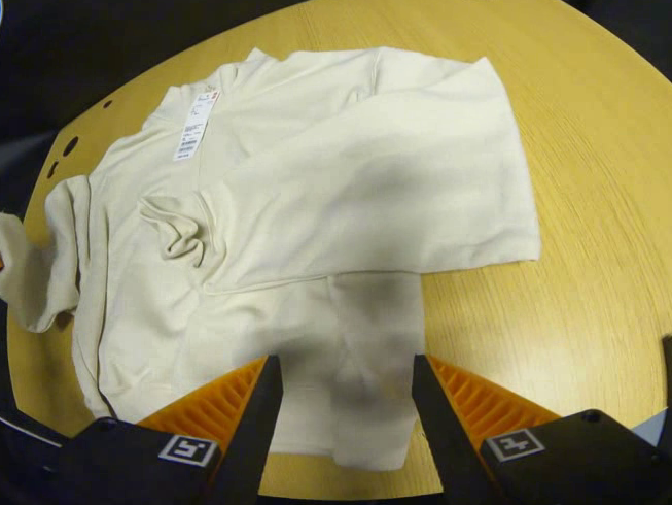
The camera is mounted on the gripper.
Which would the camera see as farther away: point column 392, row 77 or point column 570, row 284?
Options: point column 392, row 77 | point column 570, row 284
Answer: point column 392, row 77
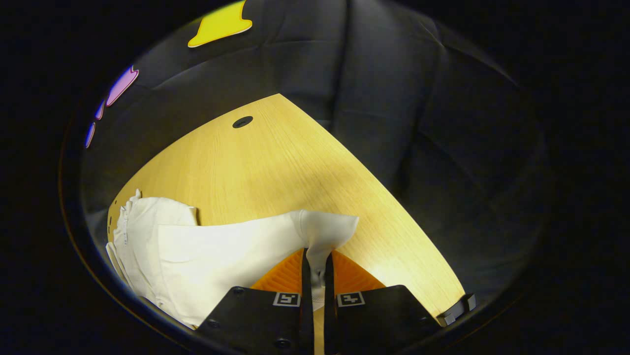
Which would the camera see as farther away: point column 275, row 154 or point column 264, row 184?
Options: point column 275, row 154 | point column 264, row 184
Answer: point column 275, row 154
